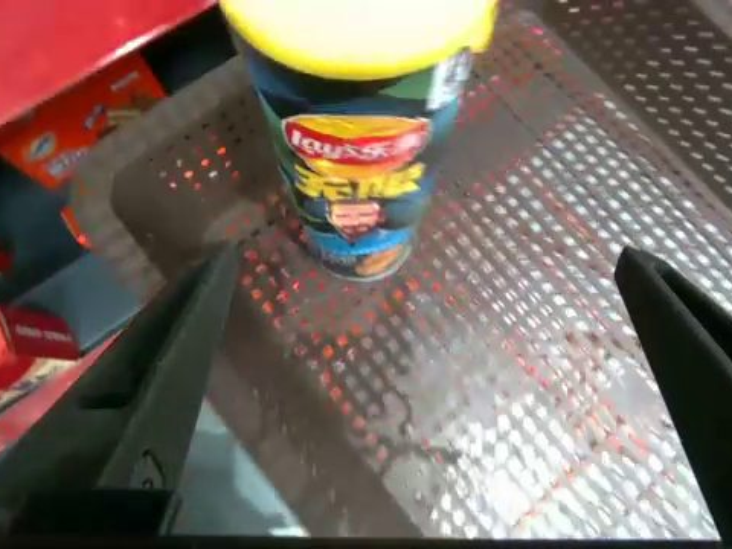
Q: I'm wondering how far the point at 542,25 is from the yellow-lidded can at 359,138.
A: 11.9 inches.
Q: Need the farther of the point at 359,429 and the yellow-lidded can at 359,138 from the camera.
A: The point at 359,429.
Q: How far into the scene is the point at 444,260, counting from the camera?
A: 12.7 inches.
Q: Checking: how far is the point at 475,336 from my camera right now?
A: 12.3 inches.
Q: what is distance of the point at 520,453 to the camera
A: 11.8 inches.
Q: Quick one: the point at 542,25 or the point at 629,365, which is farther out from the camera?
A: The point at 542,25.
